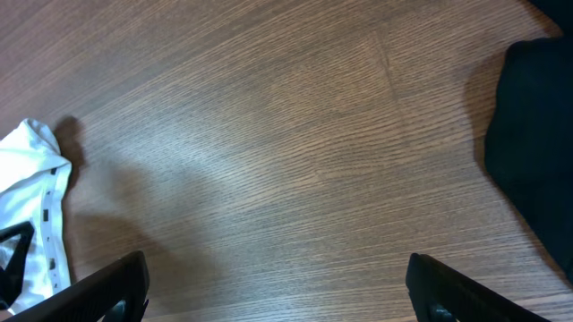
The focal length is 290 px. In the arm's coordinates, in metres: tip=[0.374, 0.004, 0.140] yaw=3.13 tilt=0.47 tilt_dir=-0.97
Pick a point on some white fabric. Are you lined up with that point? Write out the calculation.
White fabric: at (34, 168)
Going straight down, the gripper lands at: (335, 193)
Error right in the image ≈ -0.332 m
Error up in the image ≈ 0.012 m
Image right, in the arm's axes = (cos(yaw), sin(yaw)) = (cos(3.13), sin(3.13)) = (-1.000, 0.012)
Image up, in the arm's axes = (-sin(yaw), cos(yaw)) = (-0.012, -1.000)
Move = error right × image right + error up × image up = -0.332 × (-1.000, 0.012) + 0.012 × (-0.012, -1.000) = (0.332, -0.016) m
Goal = tip + move = (0.374, 0.004) + (0.332, -0.016) = (0.706, -0.012) m
Length of the move = √(0.332² + (-0.016)²) = 0.332 m
Lined up (within 0.02 m)? 0.332 ≥ 0.02, so no
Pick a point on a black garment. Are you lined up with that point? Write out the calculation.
Black garment: at (530, 131)
Going straight down, the gripper lands at: (335, 193)
Error right in the image ≈ 0.127 m
Error up in the image ≈ 0.050 m
Image right, in the arm's axes = (cos(yaw), sin(yaw)) = (cos(3.13), sin(3.13)) = (-1.000, 0.012)
Image up, in the arm's axes = (-sin(yaw), cos(yaw)) = (-0.012, -1.000)
Move = error right × image right + error up × image up = 0.127 × (-1.000, 0.012) + 0.050 × (-0.012, -1.000) = (-0.128, -0.048) m
Goal = tip + move = (0.374, 0.004) + (-0.128, -0.048) = (0.246, -0.044) m
Length of the move = √((-0.128)² + (-0.048)²) = 0.137 m
Lined up (within 0.02 m)? 0.137 ≥ 0.02, so no
